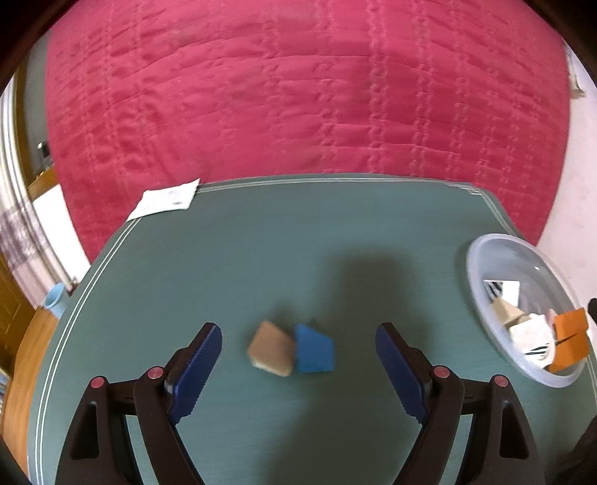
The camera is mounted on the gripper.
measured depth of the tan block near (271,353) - 16.3 centimeters
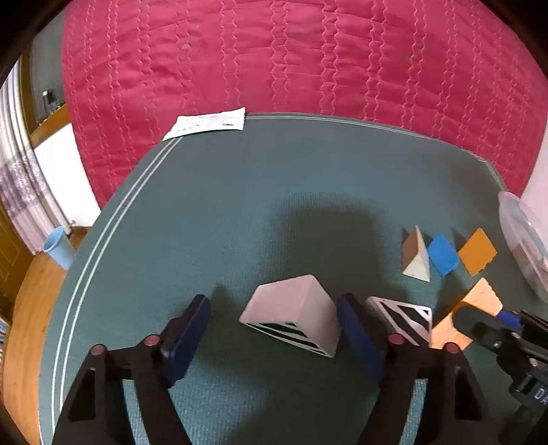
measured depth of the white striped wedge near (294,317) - 9.0 centimeters
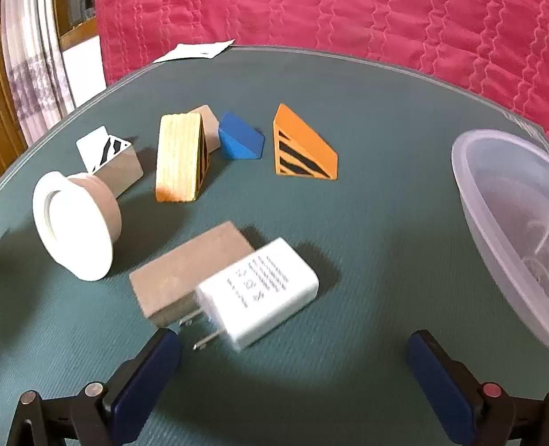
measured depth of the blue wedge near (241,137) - 19.3 centimeters
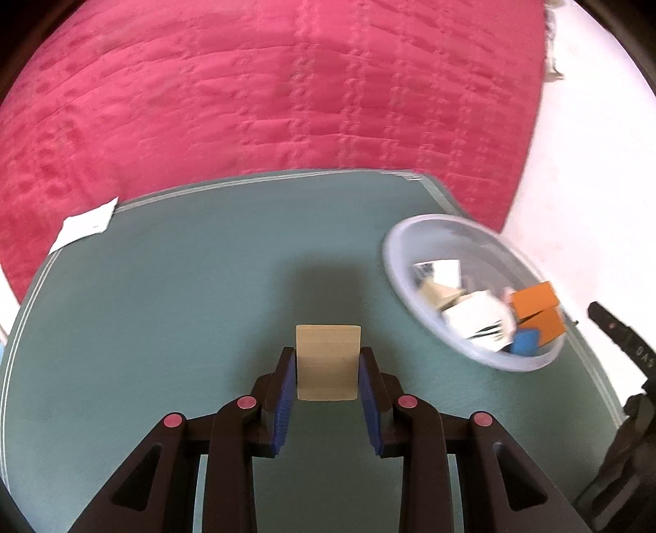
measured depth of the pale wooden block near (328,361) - 11.4 centimeters
